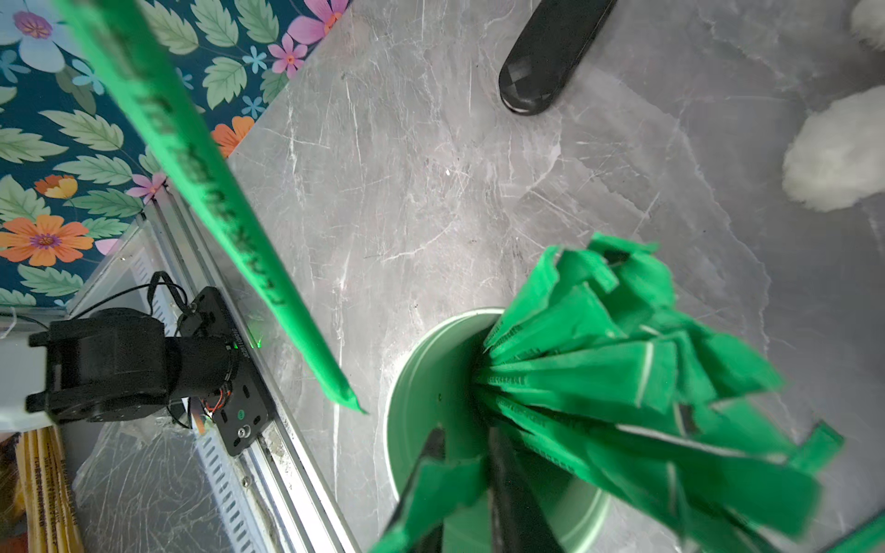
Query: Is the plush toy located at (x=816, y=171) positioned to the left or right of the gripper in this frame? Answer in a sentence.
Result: Relative to the end effector, the plush toy located at (x=816, y=171) falls on the right.
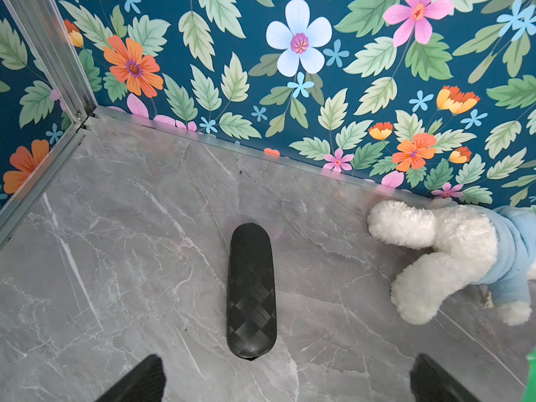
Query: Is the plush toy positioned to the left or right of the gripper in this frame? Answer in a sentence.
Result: Relative to the end effector, the plush toy falls on the right.
